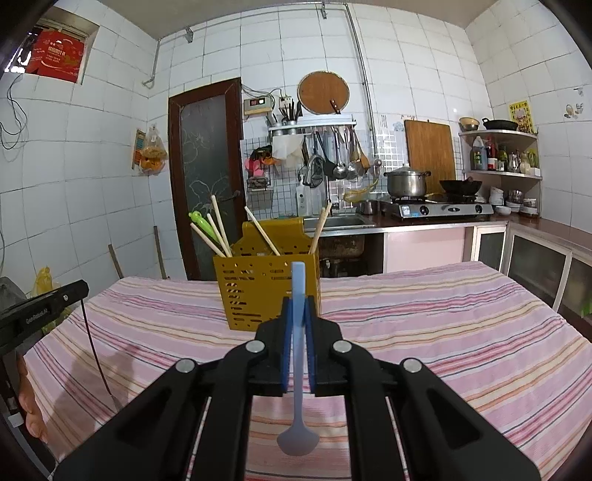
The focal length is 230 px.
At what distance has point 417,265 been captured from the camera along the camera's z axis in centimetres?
111.6

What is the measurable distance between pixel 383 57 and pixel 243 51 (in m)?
1.124

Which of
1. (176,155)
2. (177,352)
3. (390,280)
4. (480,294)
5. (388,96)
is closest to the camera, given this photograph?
(177,352)

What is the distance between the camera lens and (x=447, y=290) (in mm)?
374

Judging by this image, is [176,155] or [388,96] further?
[176,155]

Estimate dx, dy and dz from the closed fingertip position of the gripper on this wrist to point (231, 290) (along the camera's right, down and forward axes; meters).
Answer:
(-0.102, 0.036, 0.208)

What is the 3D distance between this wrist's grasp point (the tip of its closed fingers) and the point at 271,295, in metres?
0.204

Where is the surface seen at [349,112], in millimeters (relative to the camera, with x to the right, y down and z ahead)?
(377, -936, 1411)

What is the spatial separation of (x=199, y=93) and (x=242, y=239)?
1.714 meters

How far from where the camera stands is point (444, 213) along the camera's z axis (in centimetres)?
105.1

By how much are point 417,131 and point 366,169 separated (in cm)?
54.8

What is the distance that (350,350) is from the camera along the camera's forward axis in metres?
0.072

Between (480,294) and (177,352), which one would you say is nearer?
(177,352)

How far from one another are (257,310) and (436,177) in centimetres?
170.5

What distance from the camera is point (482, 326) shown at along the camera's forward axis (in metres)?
0.246

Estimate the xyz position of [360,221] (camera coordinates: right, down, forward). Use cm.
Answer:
(35.7, -12.2, 123.1)

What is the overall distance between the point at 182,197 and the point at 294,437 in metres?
1.843

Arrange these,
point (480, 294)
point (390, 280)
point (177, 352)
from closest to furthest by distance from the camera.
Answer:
point (177, 352), point (480, 294), point (390, 280)

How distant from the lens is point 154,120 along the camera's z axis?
1.470m

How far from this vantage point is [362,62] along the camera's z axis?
4.196ft

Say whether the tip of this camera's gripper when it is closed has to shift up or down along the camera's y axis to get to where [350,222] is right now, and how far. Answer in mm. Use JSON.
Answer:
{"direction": "up", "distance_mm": 148}

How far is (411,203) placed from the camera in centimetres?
112.9

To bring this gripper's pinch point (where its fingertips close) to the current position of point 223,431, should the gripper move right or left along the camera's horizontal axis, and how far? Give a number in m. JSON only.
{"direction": "left", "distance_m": 0.018}

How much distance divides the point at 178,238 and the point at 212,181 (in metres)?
0.568

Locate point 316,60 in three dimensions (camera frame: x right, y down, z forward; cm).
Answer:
(14.7, -138.7, 131.5)

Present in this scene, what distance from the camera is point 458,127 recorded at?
136.1 cm

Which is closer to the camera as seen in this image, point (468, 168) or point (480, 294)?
point (480, 294)
